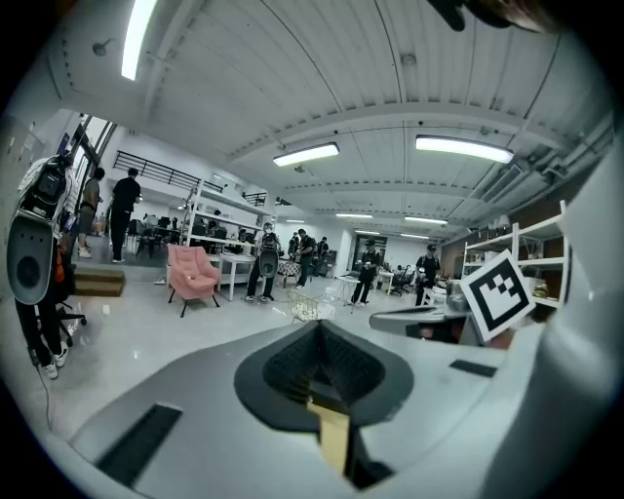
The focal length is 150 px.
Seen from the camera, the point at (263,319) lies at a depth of 199 centimetres.
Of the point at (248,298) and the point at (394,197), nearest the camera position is the point at (248,298).
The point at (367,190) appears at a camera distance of 314 centimetres.
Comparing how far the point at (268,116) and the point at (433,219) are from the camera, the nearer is the point at (268,116).
